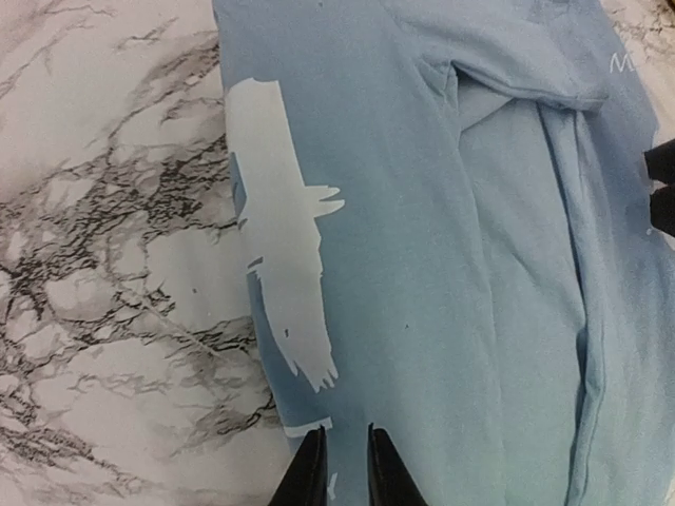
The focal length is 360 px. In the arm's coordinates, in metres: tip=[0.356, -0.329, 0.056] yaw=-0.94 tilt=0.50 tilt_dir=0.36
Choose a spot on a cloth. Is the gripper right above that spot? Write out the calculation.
Cloth: at (460, 279)
Going straight down, the gripper lands at: (334, 403)
Offset right in the picture ≈ 0.051 m
Offset up in the picture ≈ 0.046 m
Picture right, in the arm's axes = (cos(yaw), sin(yaw)) = (cos(-0.94), sin(-0.94)) = (0.590, -0.808)
Picture up, in the arm's axes = (-sin(yaw), cos(yaw)) = (0.808, 0.590)
Move = offset right × picture right + offset up × picture up = 0.051 × (0.590, -0.808) + 0.046 × (0.808, 0.590) = (0.067, -0.014) m
Goal = tip + move = (0.356, -0.329) + (0.067, -0.014) = (0.423, -0.343) m
Length of the move = √(0.067² + (-0.014)²) = 0.068 m
Lined up (within 0.02 m)? 0.068 ≥ 0.02, so no
